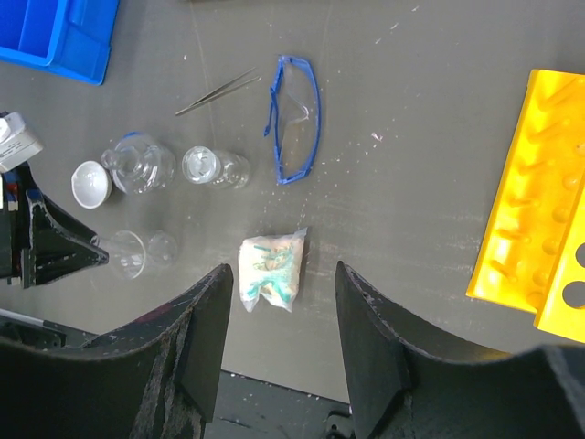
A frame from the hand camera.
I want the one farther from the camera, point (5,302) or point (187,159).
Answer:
point (5,302)
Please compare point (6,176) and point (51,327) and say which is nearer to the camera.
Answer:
point (6,176)
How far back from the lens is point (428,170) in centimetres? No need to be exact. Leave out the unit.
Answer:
39
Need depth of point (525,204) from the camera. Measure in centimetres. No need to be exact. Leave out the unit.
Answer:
35
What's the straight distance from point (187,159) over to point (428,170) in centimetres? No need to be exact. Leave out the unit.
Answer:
26
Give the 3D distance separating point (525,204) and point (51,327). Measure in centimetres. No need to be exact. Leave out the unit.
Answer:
66
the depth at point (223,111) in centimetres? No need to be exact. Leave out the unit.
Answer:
46
